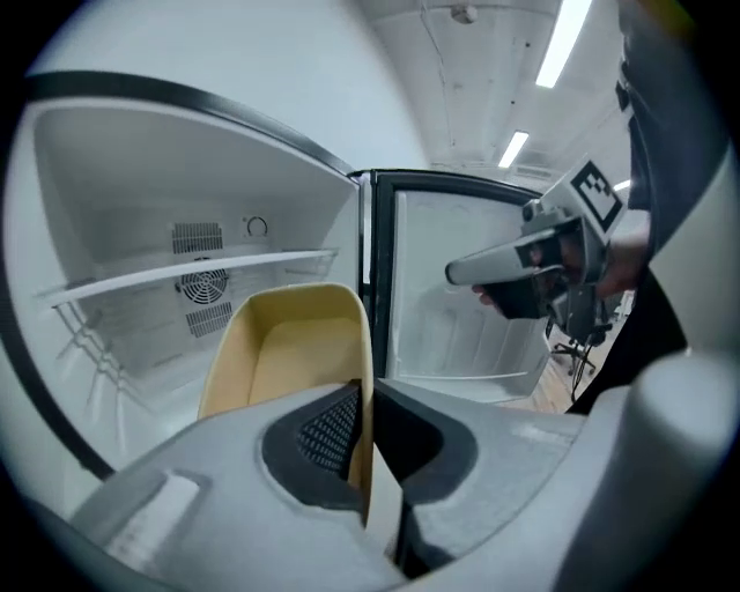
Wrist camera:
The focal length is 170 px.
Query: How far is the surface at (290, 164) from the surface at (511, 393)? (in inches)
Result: about 22.5 inches
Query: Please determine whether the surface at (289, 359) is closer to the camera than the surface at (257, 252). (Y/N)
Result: Y
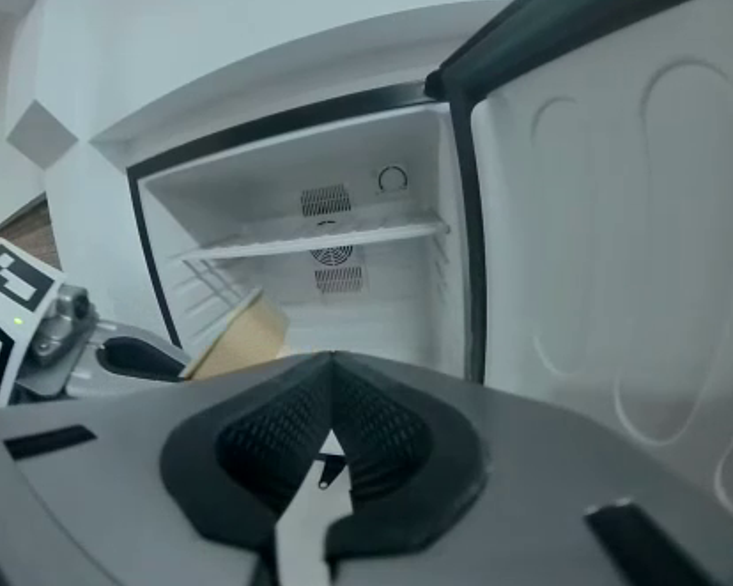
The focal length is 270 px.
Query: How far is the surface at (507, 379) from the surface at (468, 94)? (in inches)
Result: about 7.7 inches
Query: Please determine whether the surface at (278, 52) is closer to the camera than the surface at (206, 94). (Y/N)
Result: Y
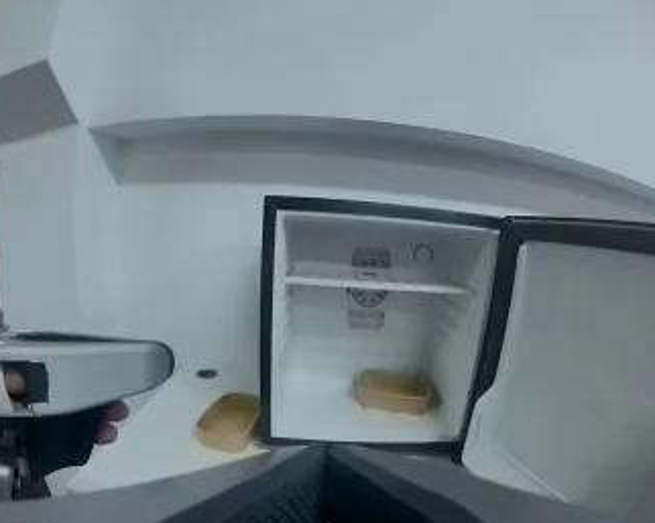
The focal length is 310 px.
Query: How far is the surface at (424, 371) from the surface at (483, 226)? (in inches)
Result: about 16.3 inches
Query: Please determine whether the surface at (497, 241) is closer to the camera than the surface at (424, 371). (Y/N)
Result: Y
